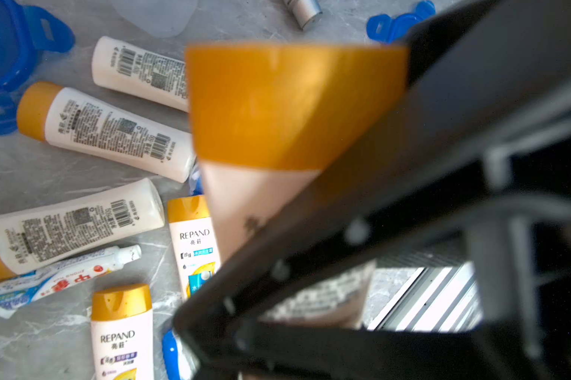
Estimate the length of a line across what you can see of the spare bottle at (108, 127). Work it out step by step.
Actual size ≈ 3.7 cm
Opposite edges: (100, 156), (114, 107)
Size in the image = √((114 - 100)² + (156 - 107)²) = 51 px
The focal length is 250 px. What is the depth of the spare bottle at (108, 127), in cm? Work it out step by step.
Distance = focal length · actual size / size in the image = 250 · 3.7 / 51 = 18.1 cm
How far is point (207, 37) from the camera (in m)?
0.24
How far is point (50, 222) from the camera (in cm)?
17.7
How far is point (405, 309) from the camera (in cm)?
29.5
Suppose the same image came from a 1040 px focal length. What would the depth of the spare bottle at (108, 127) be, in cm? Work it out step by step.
Distance = focal length · actual size / size in the image = 1040 · 3.7 / 51 = 75.5 cm
